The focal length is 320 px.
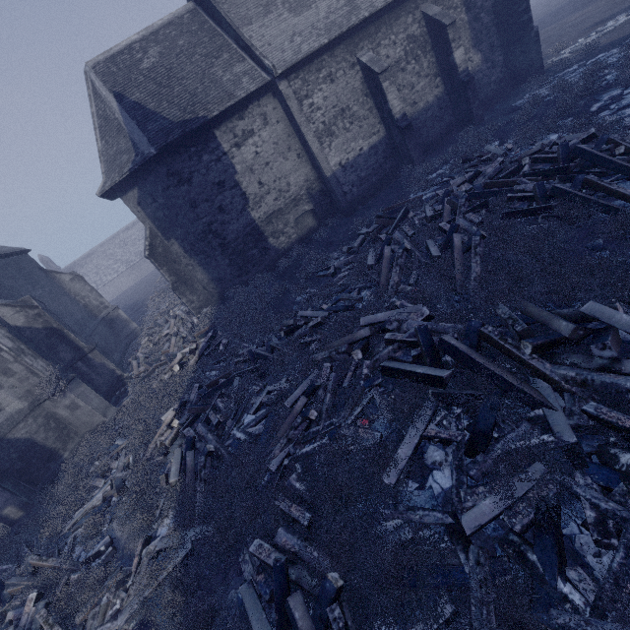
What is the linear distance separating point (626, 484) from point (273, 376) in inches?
266

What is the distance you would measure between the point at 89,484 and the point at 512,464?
10.7 m

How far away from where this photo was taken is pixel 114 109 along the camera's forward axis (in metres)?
13.6

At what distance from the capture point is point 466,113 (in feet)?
55.6

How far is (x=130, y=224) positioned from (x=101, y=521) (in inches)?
2645

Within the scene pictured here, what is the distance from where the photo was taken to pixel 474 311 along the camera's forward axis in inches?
256

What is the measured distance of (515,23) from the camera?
658 inches

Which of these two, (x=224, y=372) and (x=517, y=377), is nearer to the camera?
(x=517, y=377)

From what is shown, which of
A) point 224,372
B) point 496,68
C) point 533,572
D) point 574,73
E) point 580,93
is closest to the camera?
point 533,572

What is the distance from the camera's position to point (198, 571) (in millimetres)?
5223

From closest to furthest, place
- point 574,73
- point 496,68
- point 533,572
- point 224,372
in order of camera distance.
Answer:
point 533,572 → point 224,372 → point 574,73 → point 496,68

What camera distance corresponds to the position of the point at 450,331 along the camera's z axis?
5.89m

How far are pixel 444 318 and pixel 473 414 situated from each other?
2069 millimetres

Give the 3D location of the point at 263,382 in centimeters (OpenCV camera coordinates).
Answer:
(-140, 182, 852)

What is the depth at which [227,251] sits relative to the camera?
15484mm

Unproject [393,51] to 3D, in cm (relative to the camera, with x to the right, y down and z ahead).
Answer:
(381, -1281, 1533)

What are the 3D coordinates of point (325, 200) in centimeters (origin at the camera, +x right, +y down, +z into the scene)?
(55, -612, 1680)

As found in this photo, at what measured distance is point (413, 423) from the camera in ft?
16.4

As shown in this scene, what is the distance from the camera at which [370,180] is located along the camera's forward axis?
656 inches

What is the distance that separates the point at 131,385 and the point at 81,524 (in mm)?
7424

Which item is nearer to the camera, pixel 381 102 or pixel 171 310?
pixel 381 102

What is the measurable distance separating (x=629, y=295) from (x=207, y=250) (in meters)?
15.2

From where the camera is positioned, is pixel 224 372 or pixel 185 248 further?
pixel 185 248
